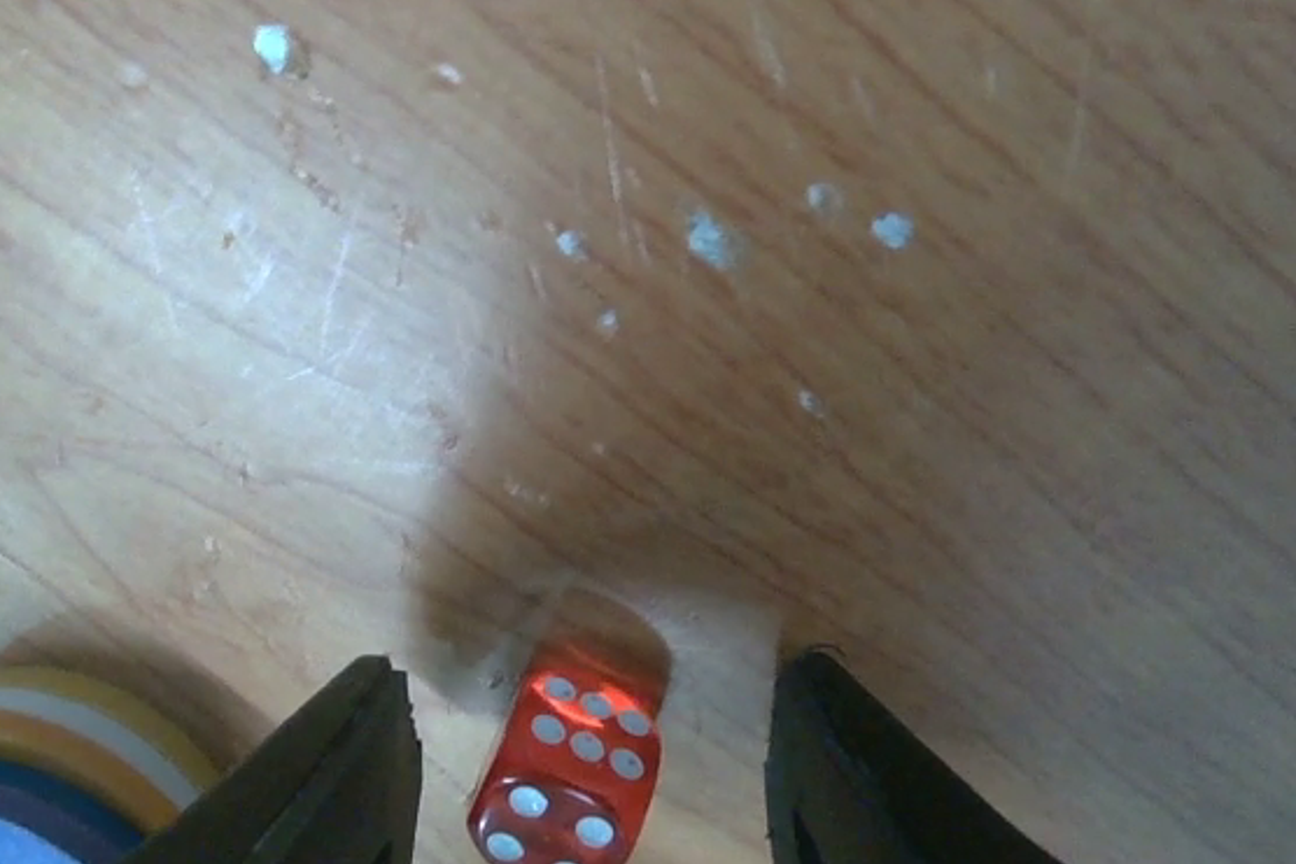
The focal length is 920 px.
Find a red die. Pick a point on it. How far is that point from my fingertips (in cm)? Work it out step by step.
Where the fingertips would meet: pixel (589, 701), depth ≈ 9.5 cm
Red die: pixel (560, 804), depth ≈ 8.9 cm
Ahead = object depth - fingertip depth = 8.9 - 9.5 = -0.6 cm
Right of the fingertips ≈ -0.3 cm
Down from the fingertips ≈ 0.8 cm
Total distance = √(ahead² + right² + down²) = √((-0.6)² + (-0.3)² + 0.8²) = 1.0 cm
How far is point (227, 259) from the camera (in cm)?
8.8
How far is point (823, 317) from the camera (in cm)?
8.0
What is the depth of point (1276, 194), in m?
0.07
